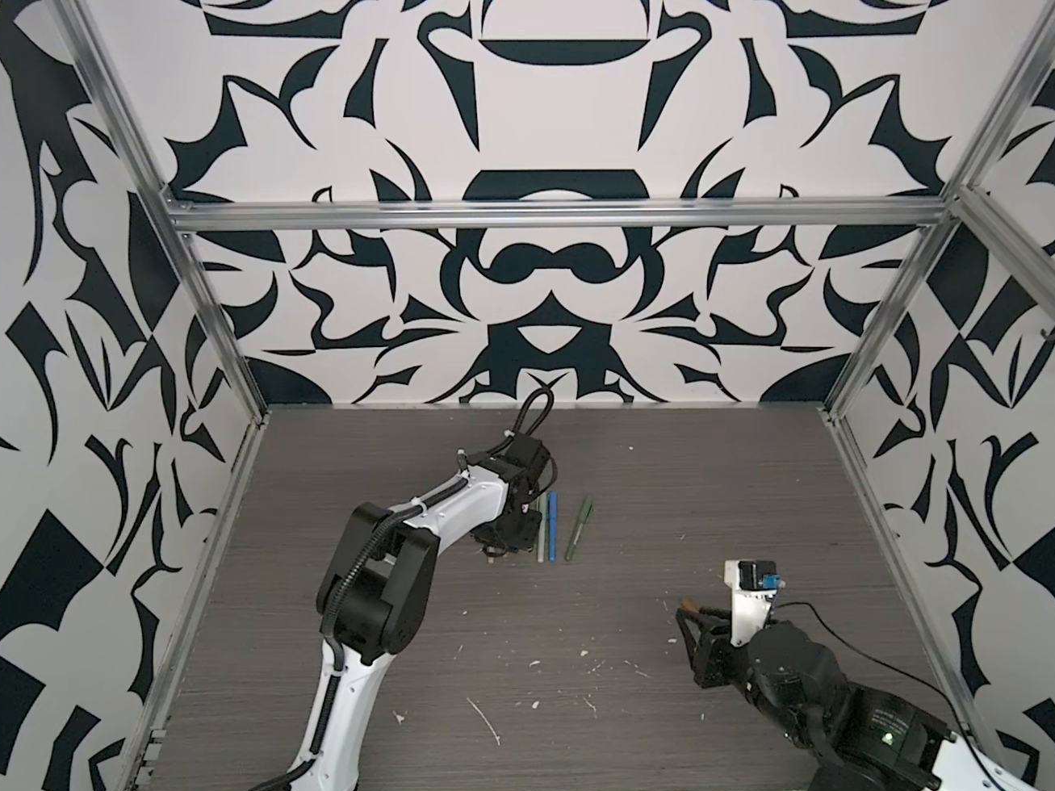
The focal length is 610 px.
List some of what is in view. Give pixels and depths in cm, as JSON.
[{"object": "dark green pen", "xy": [584, 516], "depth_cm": 106.7}, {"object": "blue pen", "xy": [552, 500], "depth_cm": 109.0}]
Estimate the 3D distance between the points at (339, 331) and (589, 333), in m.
0.475
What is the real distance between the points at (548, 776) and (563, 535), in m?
0.379
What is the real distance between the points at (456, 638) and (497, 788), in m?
0.221
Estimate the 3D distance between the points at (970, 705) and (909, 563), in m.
0.246
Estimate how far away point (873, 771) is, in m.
0.516
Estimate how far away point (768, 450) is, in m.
1.213
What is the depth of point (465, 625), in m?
0.946
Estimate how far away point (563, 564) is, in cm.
101.7
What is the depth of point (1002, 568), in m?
0.859
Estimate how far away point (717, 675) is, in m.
0.664
